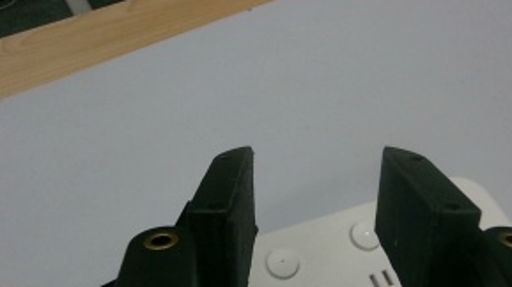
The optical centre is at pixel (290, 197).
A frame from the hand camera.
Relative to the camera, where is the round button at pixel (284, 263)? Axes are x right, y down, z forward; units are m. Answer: (-0.003, 0.030, 0.173)
